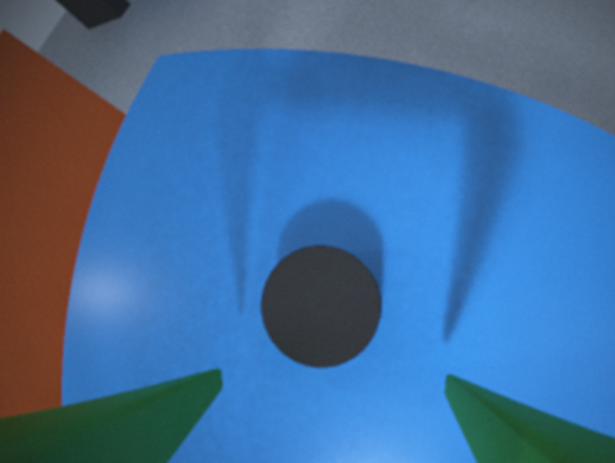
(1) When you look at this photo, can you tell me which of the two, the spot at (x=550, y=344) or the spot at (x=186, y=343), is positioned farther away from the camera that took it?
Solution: spot at (x=186, y=343)
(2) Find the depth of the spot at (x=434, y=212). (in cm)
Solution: 14.9
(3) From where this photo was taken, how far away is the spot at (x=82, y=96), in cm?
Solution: 34.5
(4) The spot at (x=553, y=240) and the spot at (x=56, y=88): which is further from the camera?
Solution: spot at (x=56, y=88)
